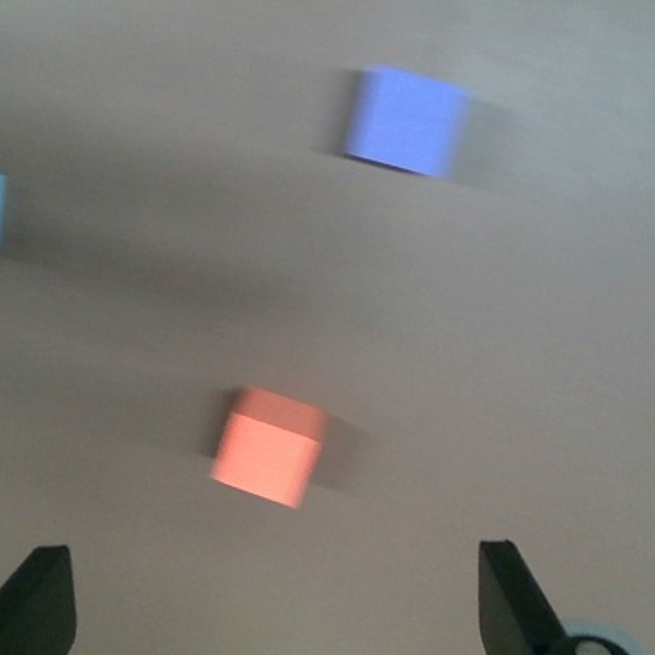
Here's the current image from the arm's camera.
Looking at the orange block, how wide is it in cm? Reply in plain English.
=> Somewhere near 7.2 centimeters.
I'd like the distance from the camera to the orange block. (in cm) Reply in plain English.
=> Close to 52.2 centimeters.
